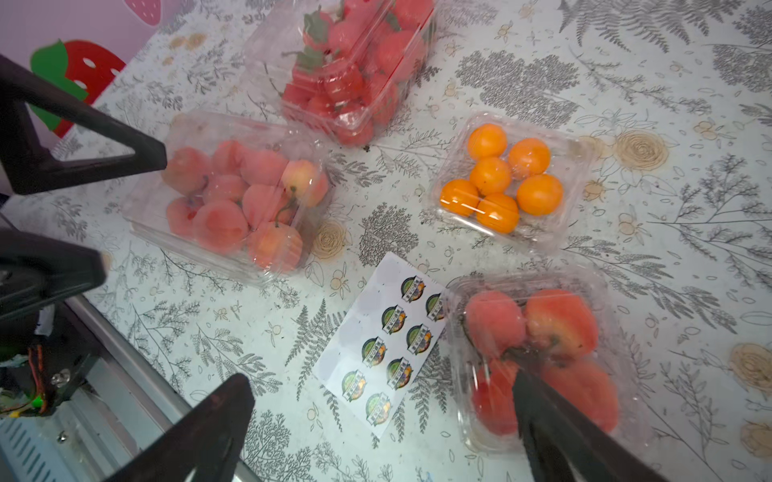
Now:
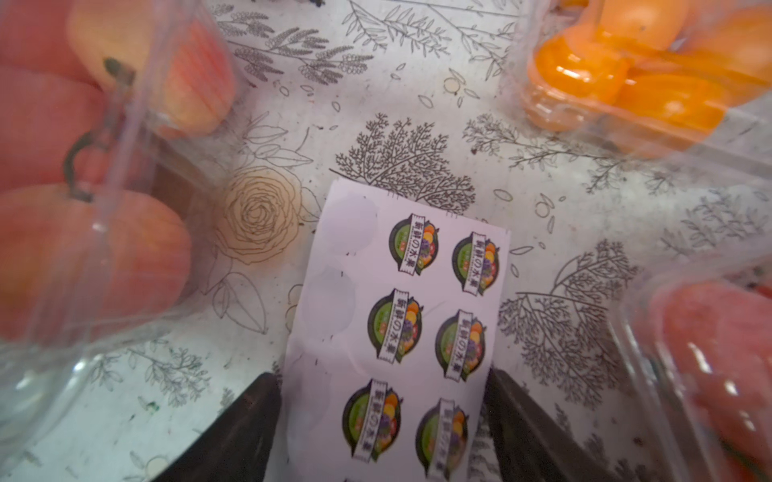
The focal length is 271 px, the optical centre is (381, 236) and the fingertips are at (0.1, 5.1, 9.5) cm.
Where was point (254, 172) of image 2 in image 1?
[328, 222]
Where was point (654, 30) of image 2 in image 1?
[490, 183]
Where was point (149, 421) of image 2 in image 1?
[276, 312]
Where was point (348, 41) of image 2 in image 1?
[376, 168]
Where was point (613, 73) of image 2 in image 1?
[468, 202]
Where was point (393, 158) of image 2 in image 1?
[385, 222]
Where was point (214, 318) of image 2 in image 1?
[304, 277]
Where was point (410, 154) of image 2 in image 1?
[393, 221]
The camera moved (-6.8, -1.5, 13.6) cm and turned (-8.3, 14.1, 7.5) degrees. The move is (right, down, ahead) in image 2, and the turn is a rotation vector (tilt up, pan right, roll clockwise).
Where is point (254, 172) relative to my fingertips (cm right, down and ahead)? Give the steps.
Same point in image 1: (328, 222)
Lens distortion: small, but non-square pixels can throw off triangulation
Depth by eye ≈ 11.6 cm
Right of the camera ≈ -5.4 cm
Down from the camera ≈ -2.5 cm
From the fingertips = (right, down, depth) − fingertips = (-5.4, -2.5, 11.6) − (0.1, 5.1, 9.5) = (-5.5, -7.6, 2.1) cm
Between the fingers? no
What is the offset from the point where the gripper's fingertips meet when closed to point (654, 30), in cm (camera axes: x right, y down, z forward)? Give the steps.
Same point in image 1: (490, 183)
Lens distortion: small
Corrected for the turn = (490, 183) rotated by (8.3, -14.1, -7.5) degrees = (411, 136)
Disparity in x = 411 − 654 = -243 px
Pixels from centre = 411 − 381 = 30 px
Depth = (focal length × move right − pixels from centre × move ahead) / disparity = (271 × (-6.8) − 30 × 13.6) / (-243) = (-1842.8 − 408) / (-243) = -2250.8 / (-243) = 9.3 cm
Right of the camera ≈ 9.4 cm
Down from the camera ≈ -6.6 cm
From the fingertips = (right, down, depth) − fingertips = (9.4, -6.6, 9.3) − (0.1, 5.1, 9.5) = (9.3, -11.7, -0.2) cm
Between the fingers? no
